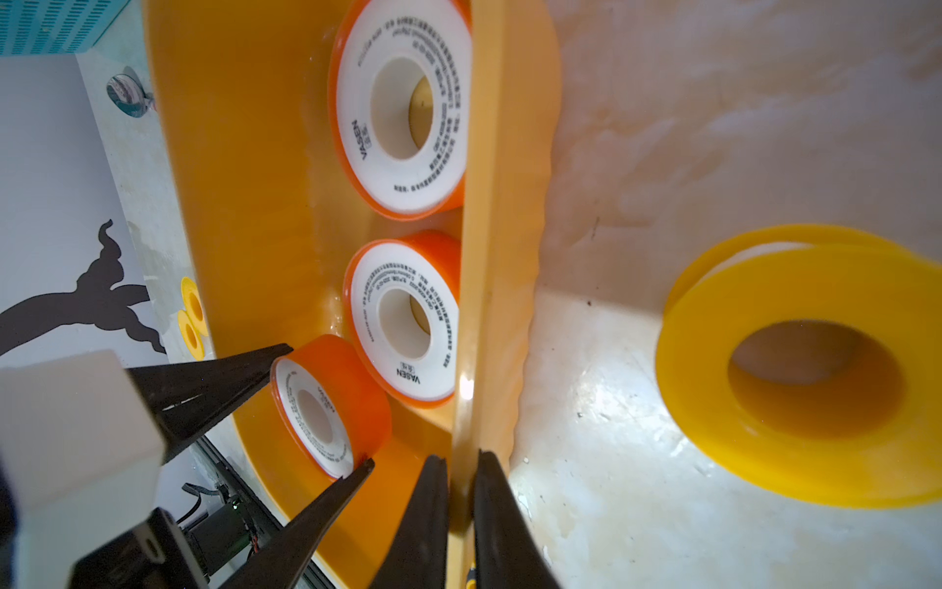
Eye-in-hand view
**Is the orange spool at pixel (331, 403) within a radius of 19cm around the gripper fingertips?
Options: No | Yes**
Yes

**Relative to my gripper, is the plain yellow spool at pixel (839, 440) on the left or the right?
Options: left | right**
right

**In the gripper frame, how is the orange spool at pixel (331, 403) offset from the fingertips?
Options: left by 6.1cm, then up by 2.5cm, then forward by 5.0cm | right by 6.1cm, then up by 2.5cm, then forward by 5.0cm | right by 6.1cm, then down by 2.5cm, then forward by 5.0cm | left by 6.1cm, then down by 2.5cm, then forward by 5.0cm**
left by 6.1cm, then down by 2.5cm, then forward by 5.0cm

